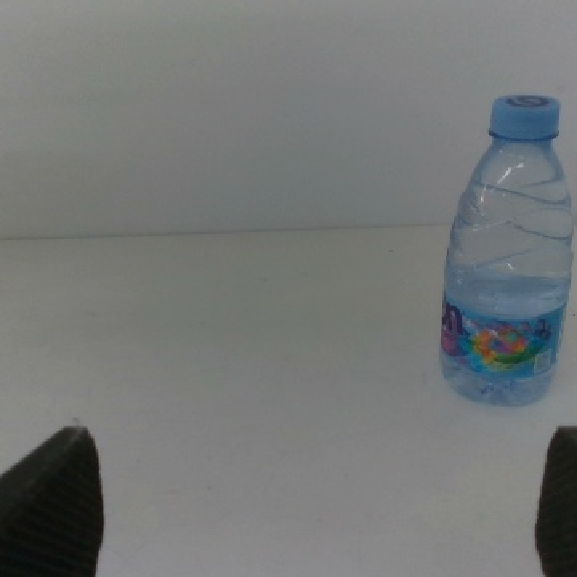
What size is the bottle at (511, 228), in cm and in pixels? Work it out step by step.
Physical size ≈ 16.5 cm
Edge pixels: (497, 402), (522, 95)
Size in the image = √((522 − 497)² + (402 − 95)²) = 308 px
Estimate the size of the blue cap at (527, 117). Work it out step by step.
Physical size ≈ 2.9 cm
Edge pixels: (491, 117), (558, 117)
Size in the image = 558 − 491 = 67 px
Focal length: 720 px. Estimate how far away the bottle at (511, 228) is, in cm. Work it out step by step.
Distance = focal length × physical size ÷ size in the image = 720 × 16.5 ÷ 308 = 38.6 cm
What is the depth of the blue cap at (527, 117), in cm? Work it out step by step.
Distance = focal length × physical size ÷ size in the image = 720 × 2.9 ÷ 67 = 31.2 cm
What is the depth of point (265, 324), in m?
0.505
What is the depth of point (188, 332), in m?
0.500
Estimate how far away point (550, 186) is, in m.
0.349
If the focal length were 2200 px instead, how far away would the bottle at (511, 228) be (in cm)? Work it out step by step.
Distance = focal length × physical size ÷ size in the image = 2200 × 16.5 ÷ 308 = 117.9 cm
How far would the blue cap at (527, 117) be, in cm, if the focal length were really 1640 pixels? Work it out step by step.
Distance = focal length × physical size ÷ size in the image = 1640 × 2.9 ÷ 67 = 71.0 cm
